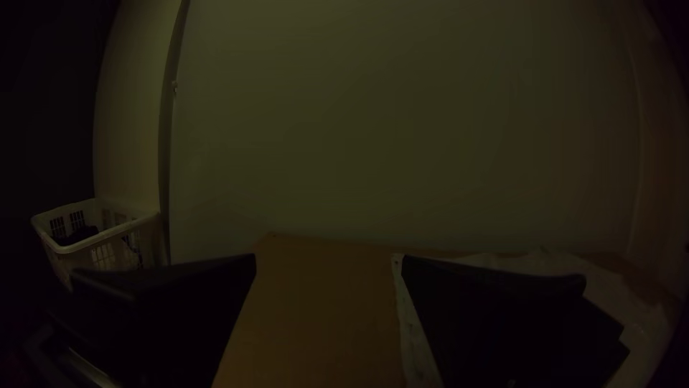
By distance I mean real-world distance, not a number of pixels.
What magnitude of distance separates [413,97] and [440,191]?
8.91 inches

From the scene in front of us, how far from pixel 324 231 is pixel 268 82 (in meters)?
0.392

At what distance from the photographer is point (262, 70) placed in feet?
1.795

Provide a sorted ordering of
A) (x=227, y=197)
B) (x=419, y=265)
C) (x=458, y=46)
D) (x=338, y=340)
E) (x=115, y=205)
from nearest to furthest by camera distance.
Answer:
(x=419, y=265) → (x=338, y=340) → (x=458, y=46) → (x=227, y=197) → (x=115, y=205)

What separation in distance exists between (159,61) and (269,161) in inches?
21.88

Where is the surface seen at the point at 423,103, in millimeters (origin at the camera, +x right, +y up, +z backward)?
(216, 212, -509)

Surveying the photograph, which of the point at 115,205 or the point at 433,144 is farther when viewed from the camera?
the point at 115,205

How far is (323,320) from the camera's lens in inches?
10.47

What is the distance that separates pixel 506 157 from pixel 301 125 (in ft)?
1.682

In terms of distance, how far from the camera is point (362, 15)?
483 mm

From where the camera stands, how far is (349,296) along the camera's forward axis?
32.1cm

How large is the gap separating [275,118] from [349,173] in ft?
0.721

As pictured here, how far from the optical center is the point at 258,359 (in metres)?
0.195

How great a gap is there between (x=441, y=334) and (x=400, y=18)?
0.642 meters

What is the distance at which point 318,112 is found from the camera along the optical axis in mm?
550

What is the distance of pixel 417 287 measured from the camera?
9.0 cm

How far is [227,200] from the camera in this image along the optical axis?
62.8 centimetres

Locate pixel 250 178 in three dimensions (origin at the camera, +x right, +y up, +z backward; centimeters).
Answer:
(-19.9, 4.6, -60.6)

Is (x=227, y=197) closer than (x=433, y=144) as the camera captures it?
No

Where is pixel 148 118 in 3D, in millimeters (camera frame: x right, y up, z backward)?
(-598, 262, -635)

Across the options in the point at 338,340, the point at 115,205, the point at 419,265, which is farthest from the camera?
the point at 115,205

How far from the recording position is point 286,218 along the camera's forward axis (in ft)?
1.996

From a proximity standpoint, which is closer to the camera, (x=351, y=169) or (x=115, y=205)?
(x=351, y=169)
